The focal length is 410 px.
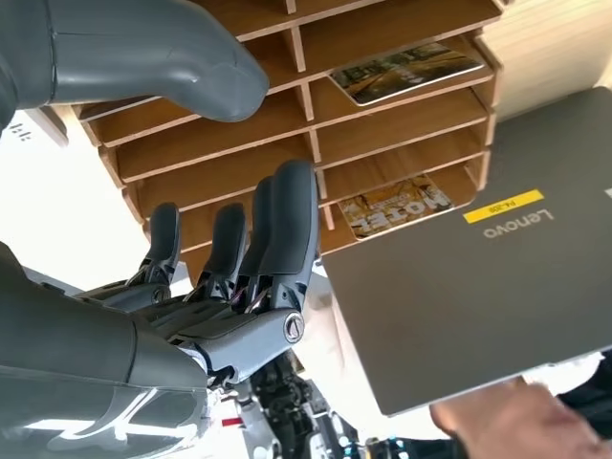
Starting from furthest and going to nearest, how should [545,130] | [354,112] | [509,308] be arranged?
[545,130] → [509,308] → [354,112]

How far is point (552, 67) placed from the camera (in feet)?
1.37

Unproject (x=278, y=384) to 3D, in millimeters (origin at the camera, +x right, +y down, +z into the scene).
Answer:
(-127, 707, 1860)

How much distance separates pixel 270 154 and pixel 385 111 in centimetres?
7.0

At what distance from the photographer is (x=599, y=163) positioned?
0.41 metres

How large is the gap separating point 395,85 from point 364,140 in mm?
60

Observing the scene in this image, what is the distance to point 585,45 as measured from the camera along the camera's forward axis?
0.41 m

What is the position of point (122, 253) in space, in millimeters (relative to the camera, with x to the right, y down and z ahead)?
(-216, 29, 465)

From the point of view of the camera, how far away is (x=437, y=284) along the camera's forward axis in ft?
1.22

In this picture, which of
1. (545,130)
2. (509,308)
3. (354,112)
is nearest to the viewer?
(354,112)

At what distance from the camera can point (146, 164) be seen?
7.82 inches

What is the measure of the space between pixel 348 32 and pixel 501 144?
12.08 inches

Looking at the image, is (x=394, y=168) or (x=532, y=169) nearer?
(x=394, y=168)

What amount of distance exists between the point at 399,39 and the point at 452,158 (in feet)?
0.27

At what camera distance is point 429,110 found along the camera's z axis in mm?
239

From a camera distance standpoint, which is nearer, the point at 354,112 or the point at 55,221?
the point at 354,112

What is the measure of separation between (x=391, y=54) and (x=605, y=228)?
0.29 m

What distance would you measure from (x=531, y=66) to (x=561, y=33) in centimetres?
3.3

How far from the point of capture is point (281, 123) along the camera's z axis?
208 millimetres

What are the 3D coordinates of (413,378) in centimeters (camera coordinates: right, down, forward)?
(8.3, 11.6, 32.8)

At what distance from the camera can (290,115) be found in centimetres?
21.1

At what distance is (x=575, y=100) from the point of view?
18.41 inches

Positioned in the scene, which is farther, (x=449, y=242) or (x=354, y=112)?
(x=449, y=242)
